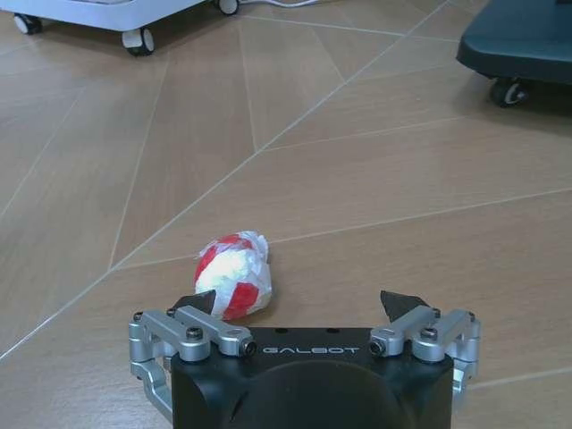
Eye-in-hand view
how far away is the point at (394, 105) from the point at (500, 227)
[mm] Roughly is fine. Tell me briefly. Straight line: 220 millimeters.
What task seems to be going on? The gripper seems to be approaching a crumpled red-and-white item to pick it up.
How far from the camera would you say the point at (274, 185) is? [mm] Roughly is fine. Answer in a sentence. It's 361 millimeters away.
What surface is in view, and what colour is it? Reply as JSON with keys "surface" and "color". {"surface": "floor", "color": "brown"}
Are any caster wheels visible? Yes, there are caster wheels near the top of the photo.
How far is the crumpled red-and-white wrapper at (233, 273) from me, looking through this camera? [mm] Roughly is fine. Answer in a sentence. Its depth is about 229 millimeters.
